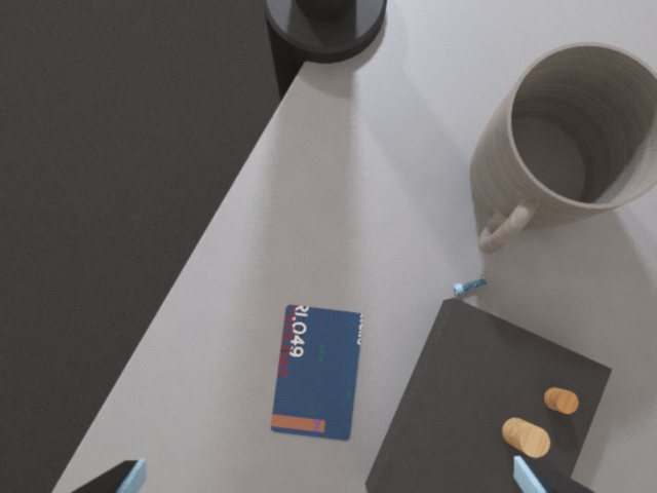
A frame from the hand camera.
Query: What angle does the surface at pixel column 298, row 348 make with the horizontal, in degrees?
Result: 0
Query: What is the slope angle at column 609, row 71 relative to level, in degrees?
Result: 89
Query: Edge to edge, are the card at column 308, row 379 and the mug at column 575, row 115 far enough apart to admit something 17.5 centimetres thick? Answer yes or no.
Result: no
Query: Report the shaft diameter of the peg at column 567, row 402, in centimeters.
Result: 1.3
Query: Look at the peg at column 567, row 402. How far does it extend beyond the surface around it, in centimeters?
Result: 1.9
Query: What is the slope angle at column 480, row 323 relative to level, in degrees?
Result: 0
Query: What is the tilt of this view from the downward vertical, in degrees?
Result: 8
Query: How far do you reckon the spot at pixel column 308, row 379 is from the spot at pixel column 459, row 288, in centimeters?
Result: 12.0
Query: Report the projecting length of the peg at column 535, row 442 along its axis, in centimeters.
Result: 3.5
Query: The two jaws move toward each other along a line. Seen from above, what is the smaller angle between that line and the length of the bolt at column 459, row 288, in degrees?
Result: 17
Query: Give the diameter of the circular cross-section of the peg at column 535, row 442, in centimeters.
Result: 1.7
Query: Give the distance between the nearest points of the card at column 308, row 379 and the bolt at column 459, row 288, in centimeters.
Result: 6.6
